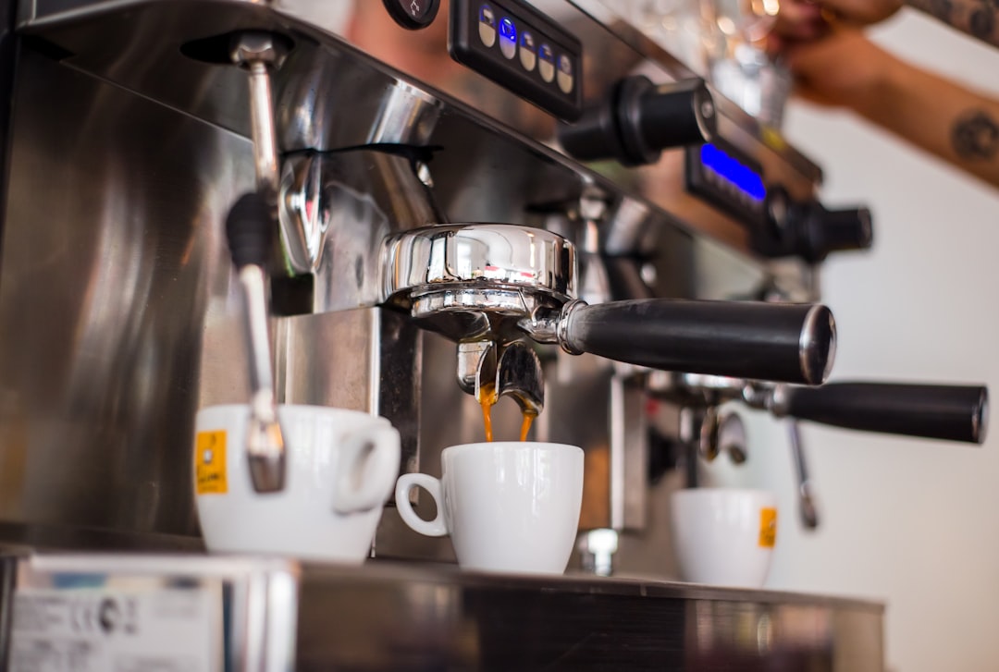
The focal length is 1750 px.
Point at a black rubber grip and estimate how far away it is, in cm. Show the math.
Location: (710, 336)
Edge pixels: (564, 326), (834, 347)
Size in the image = √((834 - 564)² + (347 - 326)²) = 271 px
Actual size ≈ 12.3 cm
Depth = focal length · actual size / size in the image = 1750 · 12.3 / 271 = 79.4 cm
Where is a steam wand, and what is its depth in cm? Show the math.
Location: (258, 255)
Edge pixels: (253, 31), (262, 490)
Size in the image = √((262 - 253)² + (490 - 31)²) = 459 px
Actual size ≈ 19.7 cm
Depth = focal length · actual size / size in the image = 1750 · 19.7 / 459 = 75.1 cm
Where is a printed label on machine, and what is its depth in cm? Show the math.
Location: (116, 630)
Edge pixels: (12, 630), (222, 630)
Size in the image = 222 - 12 = 210 px
Actual size ≈ 8.0 cm
Depth = focal length · actual size / size in the image = 1750 · 8.0 / 210 = 66.7 cm
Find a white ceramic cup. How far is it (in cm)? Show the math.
Location: (312, 488)
Edge pixels: (196, 488), (398, 474)
Size in the image = √((398 - 196)² + (488 - 474)²) = 202 px
Actual size ≈ 8.7 cm
Depth = focal length · actual size / size in the image = 1750 · 8.7 / 202 = 75.4 cm
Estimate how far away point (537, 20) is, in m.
0.945
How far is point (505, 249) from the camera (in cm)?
87.4
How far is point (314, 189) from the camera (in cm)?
93.2
